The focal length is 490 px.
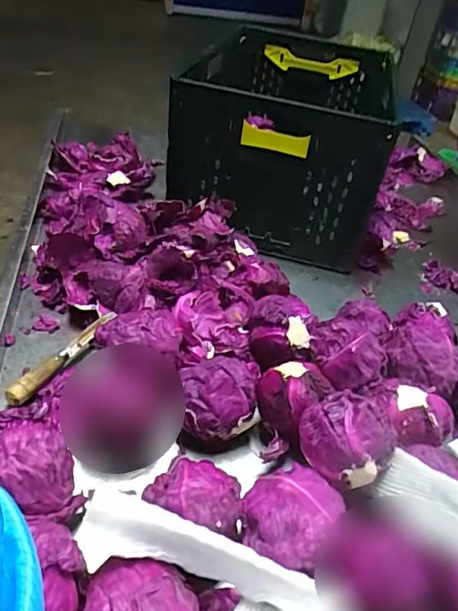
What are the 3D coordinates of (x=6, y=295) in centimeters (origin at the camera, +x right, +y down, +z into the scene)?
(-32.6, -1.4, 72.0)

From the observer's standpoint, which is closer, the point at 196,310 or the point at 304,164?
the point at 196,310

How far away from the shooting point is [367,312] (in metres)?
0.719

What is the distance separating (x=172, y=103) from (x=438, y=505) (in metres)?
0.734

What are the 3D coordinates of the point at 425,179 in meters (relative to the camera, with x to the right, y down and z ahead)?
(0.516, -0.331, 1.293)

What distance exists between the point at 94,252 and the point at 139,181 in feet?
1.067

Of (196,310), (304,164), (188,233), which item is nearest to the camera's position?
(196,310)

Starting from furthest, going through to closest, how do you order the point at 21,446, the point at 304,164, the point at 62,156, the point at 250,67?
the point at 250,67 > the point at 62,156 > the point at 304,164 > the point at 21,446

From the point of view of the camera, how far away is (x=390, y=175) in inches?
49.10

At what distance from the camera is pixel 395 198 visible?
120.7cm

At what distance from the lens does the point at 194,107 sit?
0.820 metres

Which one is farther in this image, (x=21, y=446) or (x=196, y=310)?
(x=196, y=310)

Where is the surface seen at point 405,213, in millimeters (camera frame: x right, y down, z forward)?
(411, -215, 1144)

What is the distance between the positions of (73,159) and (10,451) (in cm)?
83.6

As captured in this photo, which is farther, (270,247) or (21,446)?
(270,247)

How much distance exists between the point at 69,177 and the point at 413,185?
2.782 feet

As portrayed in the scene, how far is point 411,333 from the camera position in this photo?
65.4 centimetres

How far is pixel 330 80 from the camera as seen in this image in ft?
4.015

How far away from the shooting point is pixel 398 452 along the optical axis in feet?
1.720

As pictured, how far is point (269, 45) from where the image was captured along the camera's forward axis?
1194 millimetres

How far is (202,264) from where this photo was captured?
2.376ft

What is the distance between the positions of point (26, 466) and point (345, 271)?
664 millimetres

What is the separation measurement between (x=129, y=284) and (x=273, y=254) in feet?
1.069
